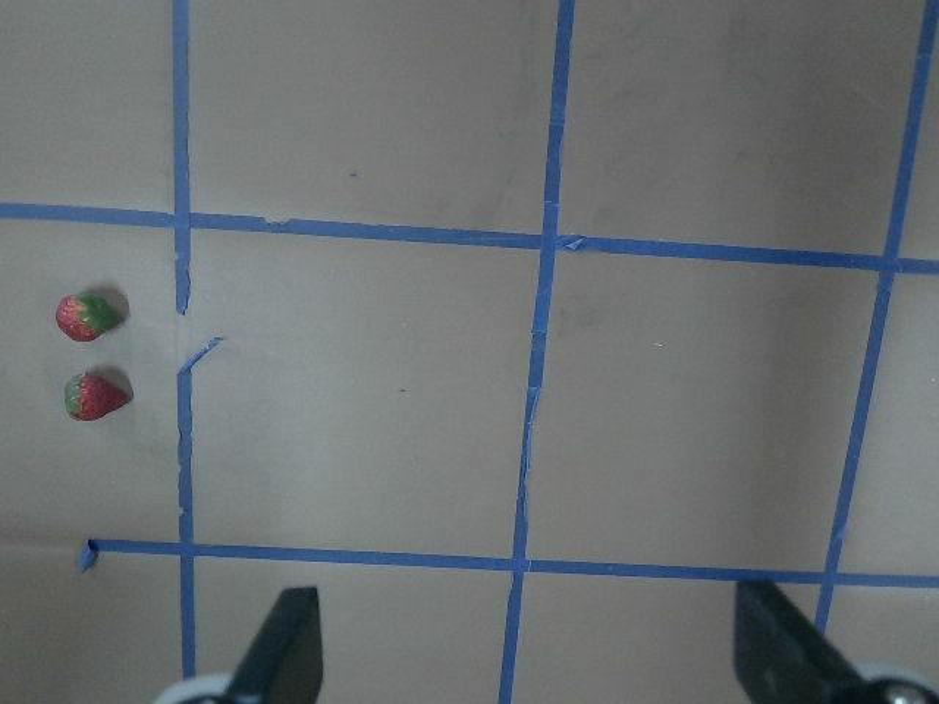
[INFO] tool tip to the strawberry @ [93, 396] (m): 0.384
